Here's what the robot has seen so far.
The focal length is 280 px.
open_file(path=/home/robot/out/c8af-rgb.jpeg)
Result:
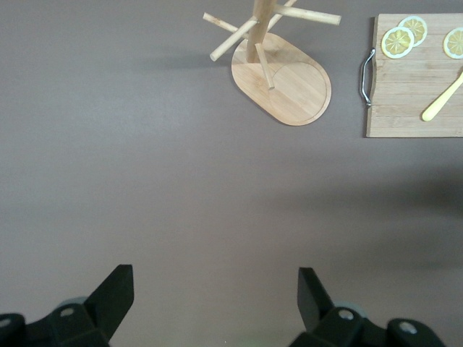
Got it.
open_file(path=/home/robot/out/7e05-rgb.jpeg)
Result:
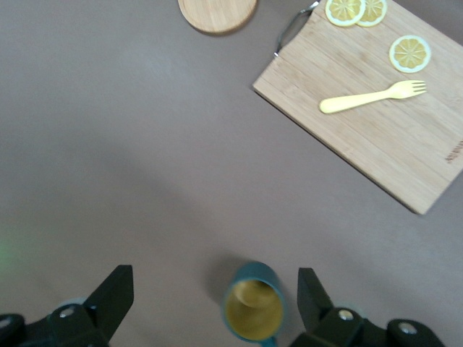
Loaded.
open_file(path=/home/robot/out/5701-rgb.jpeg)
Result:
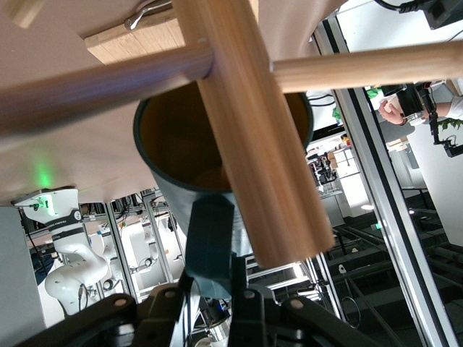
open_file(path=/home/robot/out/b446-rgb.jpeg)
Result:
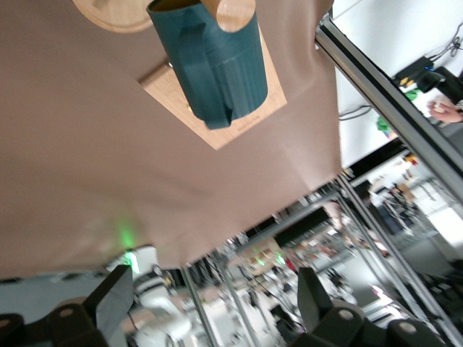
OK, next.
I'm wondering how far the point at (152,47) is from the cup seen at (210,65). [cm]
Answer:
33 centimeters
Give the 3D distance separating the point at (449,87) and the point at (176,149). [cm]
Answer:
107 centimeters
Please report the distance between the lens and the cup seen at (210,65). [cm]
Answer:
20 centimeters
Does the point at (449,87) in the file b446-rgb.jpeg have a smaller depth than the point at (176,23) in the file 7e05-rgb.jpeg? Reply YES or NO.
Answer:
NO
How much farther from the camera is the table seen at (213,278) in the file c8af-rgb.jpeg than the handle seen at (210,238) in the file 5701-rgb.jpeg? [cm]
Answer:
54 centimeters
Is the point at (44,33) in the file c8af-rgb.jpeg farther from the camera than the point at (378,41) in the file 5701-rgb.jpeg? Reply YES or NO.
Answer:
NO
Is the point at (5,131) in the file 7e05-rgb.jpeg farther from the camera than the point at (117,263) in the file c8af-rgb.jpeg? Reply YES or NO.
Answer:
NO
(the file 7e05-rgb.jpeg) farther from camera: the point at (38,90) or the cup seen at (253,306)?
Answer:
the point at (38,90)
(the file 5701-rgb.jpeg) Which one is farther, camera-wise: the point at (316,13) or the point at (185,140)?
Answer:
the point at (316,13)
